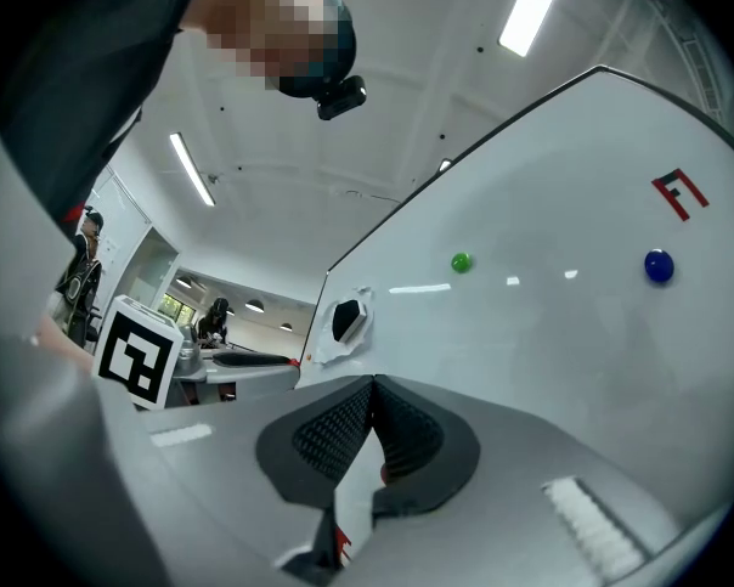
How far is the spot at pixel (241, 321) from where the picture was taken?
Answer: 4.85 m
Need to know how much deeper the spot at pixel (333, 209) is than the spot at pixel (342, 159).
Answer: 0.78 m
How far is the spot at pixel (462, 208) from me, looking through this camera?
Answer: 0.29 m
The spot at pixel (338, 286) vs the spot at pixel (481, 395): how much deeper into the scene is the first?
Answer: 0.55 m
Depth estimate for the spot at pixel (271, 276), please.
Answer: 3.39 m
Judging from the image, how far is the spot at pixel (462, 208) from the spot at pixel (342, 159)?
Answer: 2.70 m
